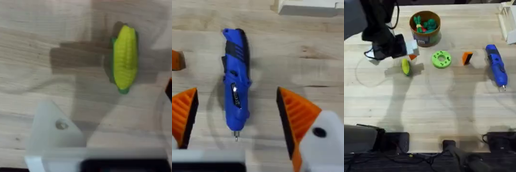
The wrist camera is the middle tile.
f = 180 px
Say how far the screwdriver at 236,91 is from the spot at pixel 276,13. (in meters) 0.187 m
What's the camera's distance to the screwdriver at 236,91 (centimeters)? 34.5 cm
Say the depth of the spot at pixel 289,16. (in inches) 15.5 in
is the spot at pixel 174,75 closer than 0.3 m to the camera no
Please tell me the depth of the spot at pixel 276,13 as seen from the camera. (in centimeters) 39.0 cm
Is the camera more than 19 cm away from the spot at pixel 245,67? yes
